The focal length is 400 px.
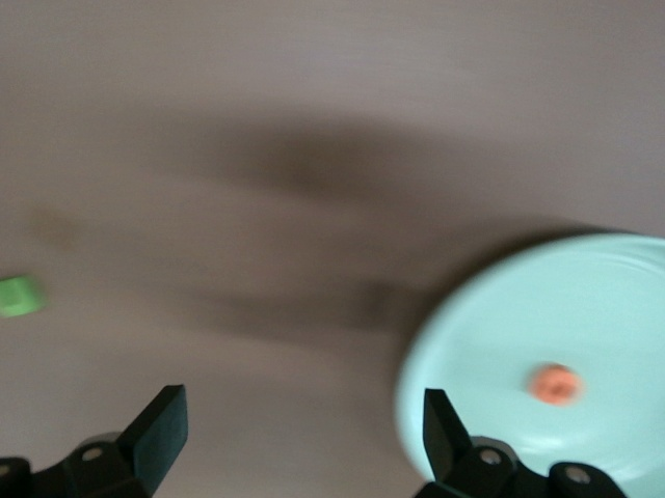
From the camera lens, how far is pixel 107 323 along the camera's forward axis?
0.25 m

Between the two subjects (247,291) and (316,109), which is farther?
(247,291)

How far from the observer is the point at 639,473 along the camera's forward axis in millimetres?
250

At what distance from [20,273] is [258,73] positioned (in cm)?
19.0

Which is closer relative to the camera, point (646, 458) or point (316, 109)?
point (316, 109)

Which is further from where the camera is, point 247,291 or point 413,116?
point 247,291

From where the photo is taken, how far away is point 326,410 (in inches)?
10.35

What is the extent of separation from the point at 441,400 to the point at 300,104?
15.0 centimetres

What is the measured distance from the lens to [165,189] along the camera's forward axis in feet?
0.72

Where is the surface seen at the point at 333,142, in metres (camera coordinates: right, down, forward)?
(-0.001, -0.055, 0.206)

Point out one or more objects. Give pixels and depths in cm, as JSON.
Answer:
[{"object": "green plate", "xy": [581, 312], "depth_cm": 22.4}]

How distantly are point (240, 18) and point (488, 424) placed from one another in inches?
10.58

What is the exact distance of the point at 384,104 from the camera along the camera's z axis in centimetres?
19.8

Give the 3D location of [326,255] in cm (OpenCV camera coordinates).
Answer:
(-0.5, 0.3, 22.7)

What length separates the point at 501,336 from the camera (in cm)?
23.0

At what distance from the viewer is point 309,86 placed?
19.7 cm

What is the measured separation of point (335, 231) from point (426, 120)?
74 mm

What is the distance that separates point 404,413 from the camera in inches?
9.22
